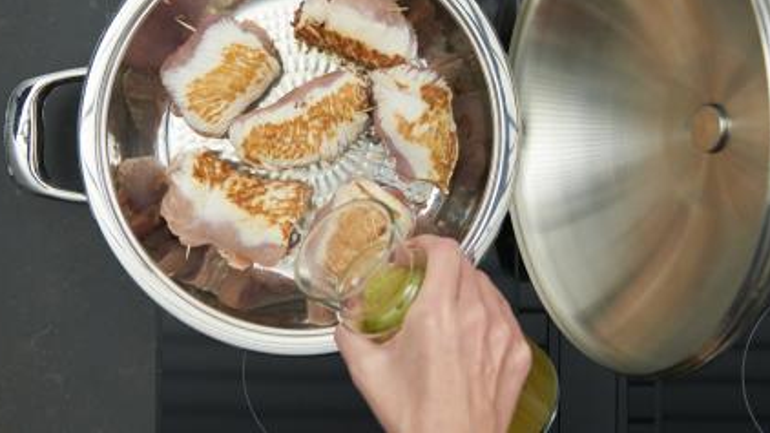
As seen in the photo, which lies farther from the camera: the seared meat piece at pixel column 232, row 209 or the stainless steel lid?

The seared meat piece is farther.

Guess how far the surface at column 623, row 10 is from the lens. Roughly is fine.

0.62 m or so.

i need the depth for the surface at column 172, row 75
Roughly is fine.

I'd estimate 0.72 m.

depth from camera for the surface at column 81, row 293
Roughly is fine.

0.82 m or so.

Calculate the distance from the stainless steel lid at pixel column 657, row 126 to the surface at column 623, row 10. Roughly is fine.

It comes to 0.07 m.

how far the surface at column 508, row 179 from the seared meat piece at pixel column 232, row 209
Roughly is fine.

Approximately 0.18 m.

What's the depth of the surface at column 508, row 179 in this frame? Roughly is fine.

Depth: 0.65 m.

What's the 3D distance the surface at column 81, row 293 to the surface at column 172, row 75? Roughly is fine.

They're about 0.20 m apart.

